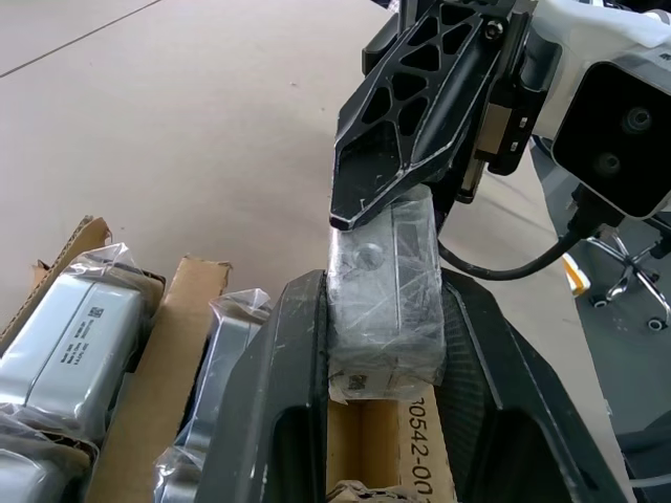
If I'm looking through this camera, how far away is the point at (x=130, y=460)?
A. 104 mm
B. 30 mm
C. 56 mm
A

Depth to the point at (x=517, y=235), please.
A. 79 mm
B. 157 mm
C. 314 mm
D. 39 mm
C

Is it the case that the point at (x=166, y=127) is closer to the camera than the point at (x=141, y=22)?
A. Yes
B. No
A

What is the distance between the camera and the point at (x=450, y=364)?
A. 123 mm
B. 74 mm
B

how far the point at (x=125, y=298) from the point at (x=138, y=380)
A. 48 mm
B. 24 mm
B

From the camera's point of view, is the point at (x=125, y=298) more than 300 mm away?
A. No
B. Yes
A

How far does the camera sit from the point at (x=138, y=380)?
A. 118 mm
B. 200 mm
A

